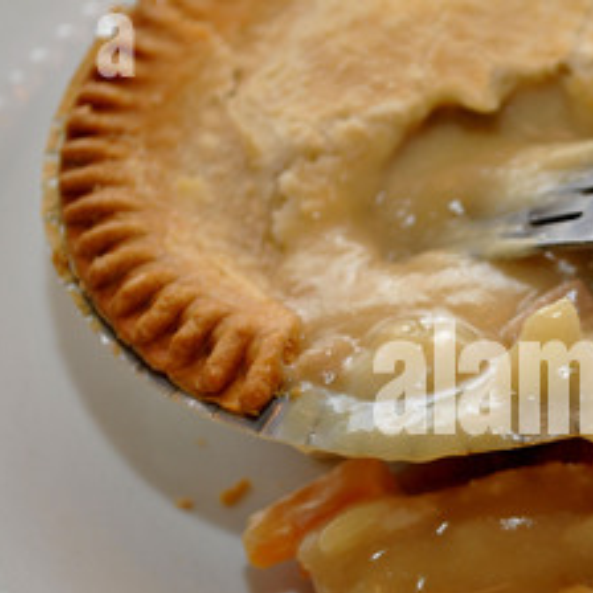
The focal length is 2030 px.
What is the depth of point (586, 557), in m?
0.234
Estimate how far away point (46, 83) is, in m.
0.292
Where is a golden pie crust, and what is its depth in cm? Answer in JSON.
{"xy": [538, 589], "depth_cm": 23.2}
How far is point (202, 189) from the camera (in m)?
0.259
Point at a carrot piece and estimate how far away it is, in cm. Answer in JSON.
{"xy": [313, 509], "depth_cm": 24.8}
